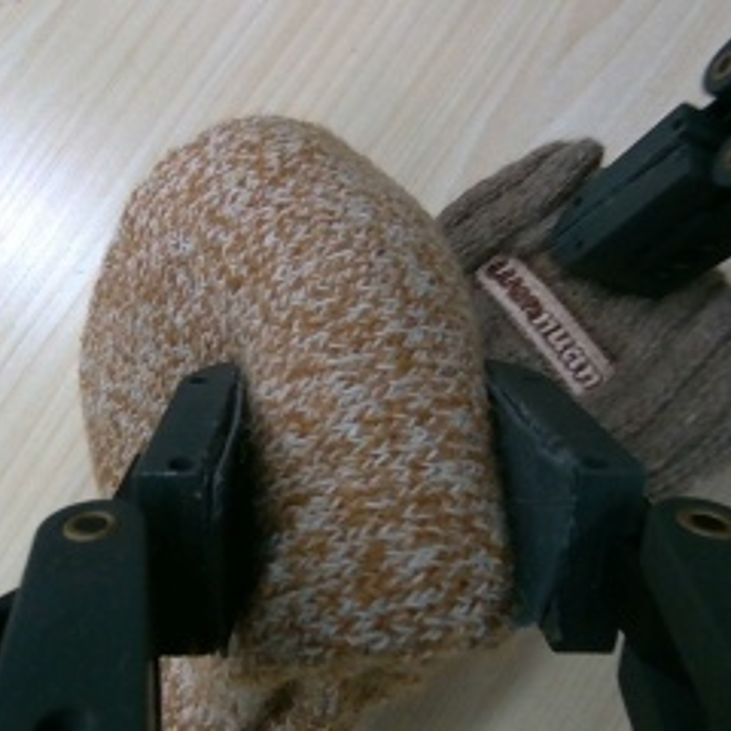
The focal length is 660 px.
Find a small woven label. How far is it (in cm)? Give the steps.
Pixel: (540, 315)
Edges: (490, 259), (598, 383)
Apparent span = sqrt((598 - 490)^2 + (383 - 259)^2) = 164 px
Physical span ≈ 3.9 cm
Distance from the camera = focal length * physical span / apparent span = 660 * 3.9 / 164 = 15.7 cm
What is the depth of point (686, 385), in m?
0.146
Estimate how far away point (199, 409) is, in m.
0.088
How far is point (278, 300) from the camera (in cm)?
9.5
